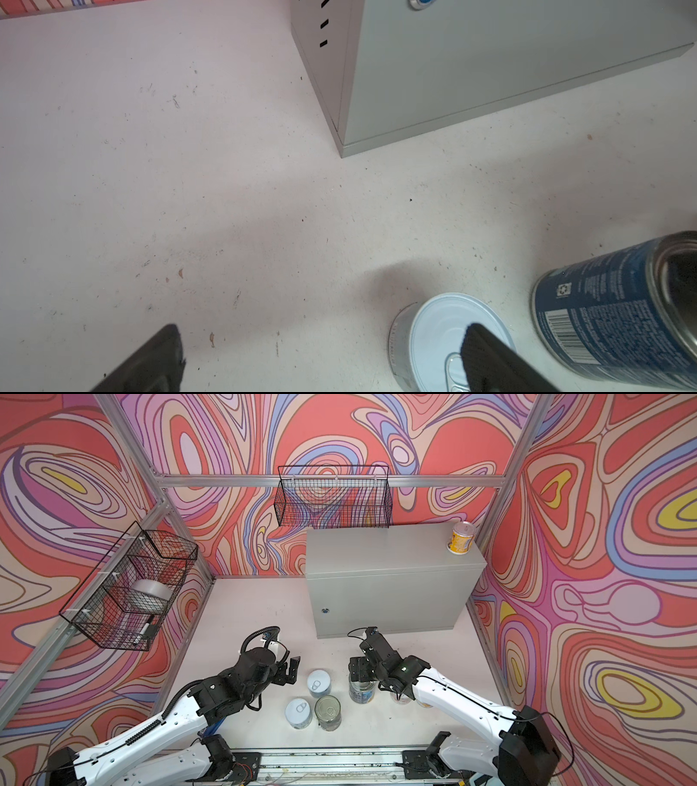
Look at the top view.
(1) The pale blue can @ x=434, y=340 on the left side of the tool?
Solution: No
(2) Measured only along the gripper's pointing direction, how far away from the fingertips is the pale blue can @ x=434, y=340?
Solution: 6.8 cm.
